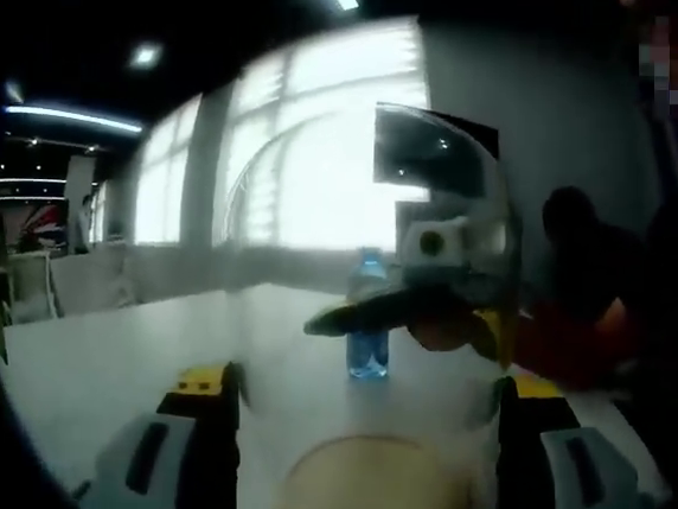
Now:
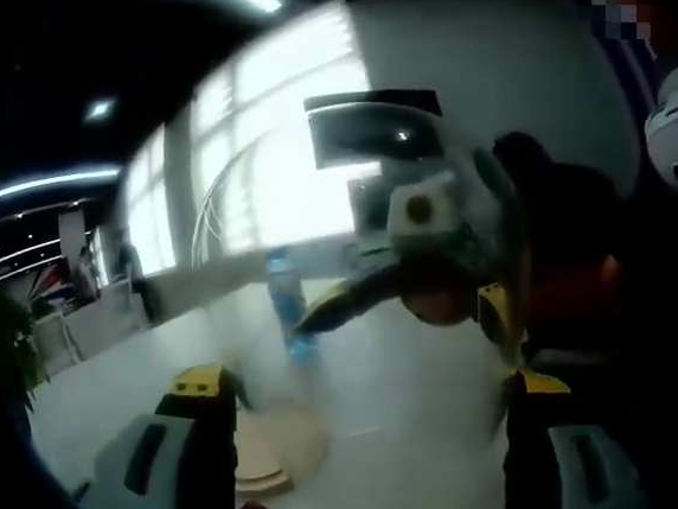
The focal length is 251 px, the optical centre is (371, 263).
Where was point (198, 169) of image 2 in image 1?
[228, 148]
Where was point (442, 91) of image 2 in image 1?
[500, 131]
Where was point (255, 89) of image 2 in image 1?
[308, 83]
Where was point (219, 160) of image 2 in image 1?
[254, 144]
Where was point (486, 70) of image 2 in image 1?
[542, 120]
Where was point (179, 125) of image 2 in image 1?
[218, 99]
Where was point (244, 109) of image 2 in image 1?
[292, 99]
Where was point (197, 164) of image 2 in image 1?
[228, 143]
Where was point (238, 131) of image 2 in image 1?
[281, 119]
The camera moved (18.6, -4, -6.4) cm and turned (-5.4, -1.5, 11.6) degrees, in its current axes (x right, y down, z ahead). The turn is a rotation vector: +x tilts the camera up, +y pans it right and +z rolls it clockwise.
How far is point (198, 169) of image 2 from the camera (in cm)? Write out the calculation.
Same point in image 1: (228, 148)
Lens distortion: too large to triangulate
Depth ≈ 178.9 cm
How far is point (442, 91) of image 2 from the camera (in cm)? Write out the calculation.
Same point in image 1: (500, 131)
Lens distortion: too large to triangulate
Depth ≈ 108.8 cm
